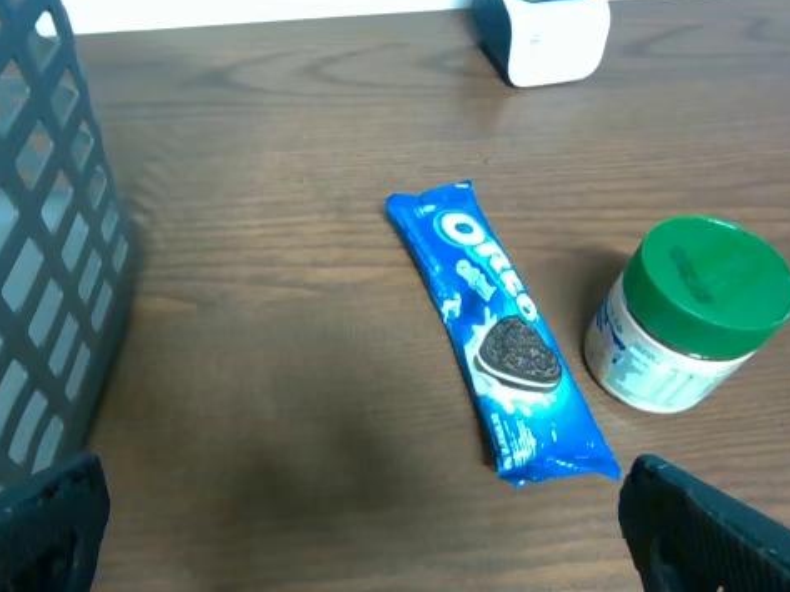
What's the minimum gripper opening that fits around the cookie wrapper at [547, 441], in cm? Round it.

5 cm.

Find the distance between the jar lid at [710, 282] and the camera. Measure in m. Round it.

0.23 m.

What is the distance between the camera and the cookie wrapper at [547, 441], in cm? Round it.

25 cm.

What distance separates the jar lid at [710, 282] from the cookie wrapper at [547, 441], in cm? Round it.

10 cm.

